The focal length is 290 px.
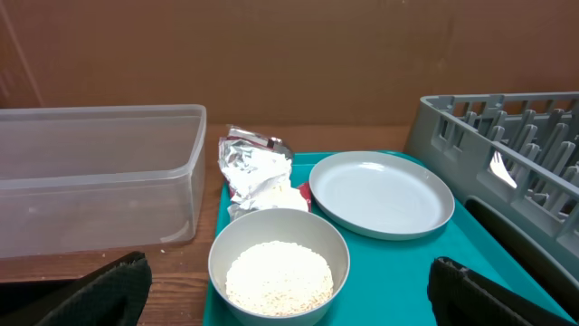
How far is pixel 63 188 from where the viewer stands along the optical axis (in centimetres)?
24.9

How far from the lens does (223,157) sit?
382 millimetres

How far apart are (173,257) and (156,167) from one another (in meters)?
0.179

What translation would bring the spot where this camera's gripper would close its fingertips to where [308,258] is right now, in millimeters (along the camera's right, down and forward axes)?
(18, 59, 192)

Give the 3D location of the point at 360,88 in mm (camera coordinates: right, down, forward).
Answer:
(141, -154, 596)

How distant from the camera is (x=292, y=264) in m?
0.281

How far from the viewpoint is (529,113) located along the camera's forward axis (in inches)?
19.81

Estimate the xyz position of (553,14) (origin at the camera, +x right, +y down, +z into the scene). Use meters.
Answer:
(0.492, -0.282, 0.547)

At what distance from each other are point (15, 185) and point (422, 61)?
2.073 ft

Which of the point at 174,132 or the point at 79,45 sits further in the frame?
the point at 79,45

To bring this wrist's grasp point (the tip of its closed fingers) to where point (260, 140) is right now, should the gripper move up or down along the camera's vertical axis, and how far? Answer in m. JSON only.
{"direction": "up", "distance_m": 0.065}

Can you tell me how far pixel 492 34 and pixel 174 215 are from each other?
645 millimetres

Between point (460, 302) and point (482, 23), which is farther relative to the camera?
point (482, 23)

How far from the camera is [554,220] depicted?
11.05 inches

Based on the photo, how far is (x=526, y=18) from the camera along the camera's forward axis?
548 millimetres

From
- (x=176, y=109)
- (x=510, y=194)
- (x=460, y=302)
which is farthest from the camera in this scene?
(x=176, y=109)

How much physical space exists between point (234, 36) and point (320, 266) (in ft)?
1.458

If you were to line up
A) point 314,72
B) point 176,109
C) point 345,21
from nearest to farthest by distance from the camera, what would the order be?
point 176,109 → point 345,21 → point 314,72

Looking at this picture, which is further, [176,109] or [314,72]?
[314,72]

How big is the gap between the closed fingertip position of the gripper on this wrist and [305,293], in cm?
17.6

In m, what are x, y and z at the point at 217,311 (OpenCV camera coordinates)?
(-0.062, 0.125, 0.247)

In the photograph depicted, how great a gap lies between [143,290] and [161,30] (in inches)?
22.00

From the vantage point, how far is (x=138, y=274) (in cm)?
8.9

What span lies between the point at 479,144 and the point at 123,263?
39.5 cm

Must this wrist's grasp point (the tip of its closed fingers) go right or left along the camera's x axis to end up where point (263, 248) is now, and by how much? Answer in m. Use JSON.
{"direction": "left", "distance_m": 0.027}

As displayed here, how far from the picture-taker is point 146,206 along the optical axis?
28.1 cm

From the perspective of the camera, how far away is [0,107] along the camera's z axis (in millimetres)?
596
